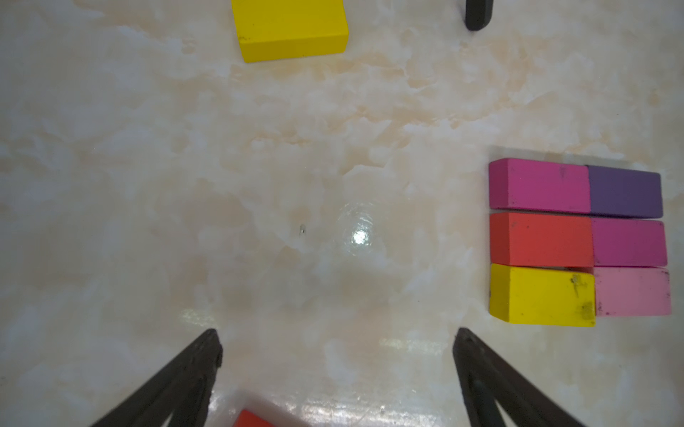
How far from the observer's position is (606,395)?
0.518 feet

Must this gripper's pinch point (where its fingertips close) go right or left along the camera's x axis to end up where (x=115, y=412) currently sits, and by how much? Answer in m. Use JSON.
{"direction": "left", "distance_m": 0.056}

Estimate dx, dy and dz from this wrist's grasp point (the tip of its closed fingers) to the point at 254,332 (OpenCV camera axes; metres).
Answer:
(-0.044, 0.011, 0.031)

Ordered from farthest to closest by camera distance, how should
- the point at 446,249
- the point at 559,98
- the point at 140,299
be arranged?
the point at 559,98, the point at 446,249, the point at 140,299

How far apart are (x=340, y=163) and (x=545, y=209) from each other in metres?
0.126

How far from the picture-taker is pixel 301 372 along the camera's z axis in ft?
0.421

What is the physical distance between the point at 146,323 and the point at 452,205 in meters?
0.178

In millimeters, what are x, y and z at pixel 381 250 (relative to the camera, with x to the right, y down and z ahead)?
(25, 23, 141)

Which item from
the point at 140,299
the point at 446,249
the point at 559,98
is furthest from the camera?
the point at 559,98

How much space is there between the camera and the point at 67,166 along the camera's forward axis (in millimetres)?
119

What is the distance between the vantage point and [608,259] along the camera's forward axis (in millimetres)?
149

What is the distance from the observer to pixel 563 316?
0.141m

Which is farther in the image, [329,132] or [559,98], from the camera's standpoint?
[559,98]

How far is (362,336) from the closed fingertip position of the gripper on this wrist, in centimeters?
4.5

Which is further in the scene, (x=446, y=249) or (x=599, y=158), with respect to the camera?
(x=599, y=158)

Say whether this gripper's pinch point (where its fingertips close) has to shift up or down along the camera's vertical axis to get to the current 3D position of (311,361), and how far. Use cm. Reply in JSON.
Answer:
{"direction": "down", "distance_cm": 2.7}

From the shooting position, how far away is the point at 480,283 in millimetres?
150

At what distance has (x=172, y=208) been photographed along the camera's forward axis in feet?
0.409

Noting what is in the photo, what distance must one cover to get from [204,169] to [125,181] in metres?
0.038

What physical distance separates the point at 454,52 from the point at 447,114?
0.137ft

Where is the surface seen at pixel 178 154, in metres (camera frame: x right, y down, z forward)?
(-0.085, -0.027, 0.127)

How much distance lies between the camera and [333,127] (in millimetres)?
143

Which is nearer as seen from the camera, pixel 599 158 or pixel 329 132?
pixel 329 132

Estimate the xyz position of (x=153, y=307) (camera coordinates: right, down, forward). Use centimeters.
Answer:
(-9.2, 4.6, 12.0)

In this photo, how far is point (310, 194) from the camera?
5.39 inches

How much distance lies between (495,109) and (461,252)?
0.094 m

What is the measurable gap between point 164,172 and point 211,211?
1.19 inches
